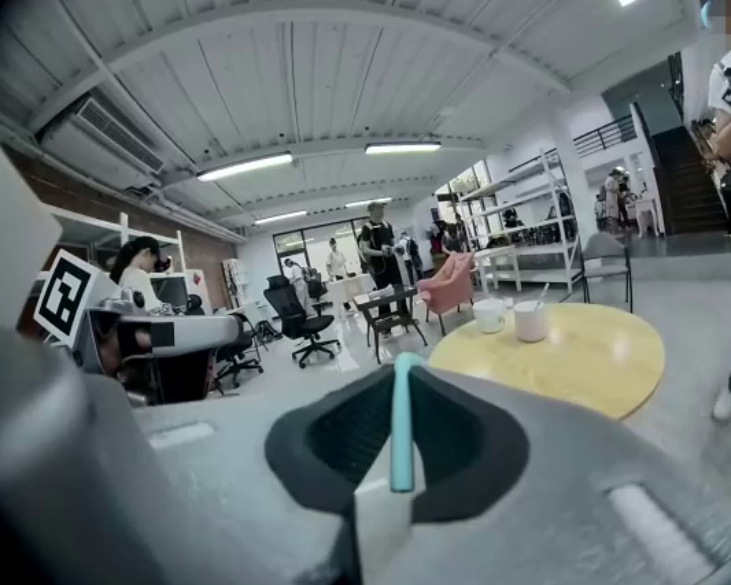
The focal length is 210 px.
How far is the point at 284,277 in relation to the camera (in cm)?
294.6

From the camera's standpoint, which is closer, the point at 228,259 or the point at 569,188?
the point at 569,188

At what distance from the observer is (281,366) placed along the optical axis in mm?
2774

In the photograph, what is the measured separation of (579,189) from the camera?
1.784 metres

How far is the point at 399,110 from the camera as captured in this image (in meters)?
2.169

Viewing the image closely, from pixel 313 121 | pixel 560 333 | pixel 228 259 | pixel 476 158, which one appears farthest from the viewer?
pixel 228 259

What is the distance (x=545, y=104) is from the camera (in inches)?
65.51

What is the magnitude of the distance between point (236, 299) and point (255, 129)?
13.582ft

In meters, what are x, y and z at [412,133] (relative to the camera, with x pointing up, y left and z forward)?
(2.653, -0.709, 2.807)

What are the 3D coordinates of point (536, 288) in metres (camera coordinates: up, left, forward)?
(-0.002, -2.713, 2.647)

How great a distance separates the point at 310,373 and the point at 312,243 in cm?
398.0

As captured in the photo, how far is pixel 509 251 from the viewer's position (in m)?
2.701

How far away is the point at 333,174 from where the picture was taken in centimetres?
395.0

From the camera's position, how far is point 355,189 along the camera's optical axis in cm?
474.6

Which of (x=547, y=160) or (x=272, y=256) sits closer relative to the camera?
(x=547, y=160)

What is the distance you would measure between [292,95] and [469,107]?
2499 millimetres

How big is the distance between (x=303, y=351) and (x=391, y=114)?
3498 mm

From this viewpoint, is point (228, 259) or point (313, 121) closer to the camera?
point (313, 121)

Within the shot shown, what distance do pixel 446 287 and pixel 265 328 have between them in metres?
3.752

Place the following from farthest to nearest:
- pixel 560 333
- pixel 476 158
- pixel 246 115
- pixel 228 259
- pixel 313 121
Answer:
pixel 228 259 → pixel 476 158 → pixel 313 121 → pixel 246 115 → pixel 560 333

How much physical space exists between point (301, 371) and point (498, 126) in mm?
5135

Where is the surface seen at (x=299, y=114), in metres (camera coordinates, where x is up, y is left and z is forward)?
(2.114, 0.885, 1.976)

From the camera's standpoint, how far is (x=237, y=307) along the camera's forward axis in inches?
199.48
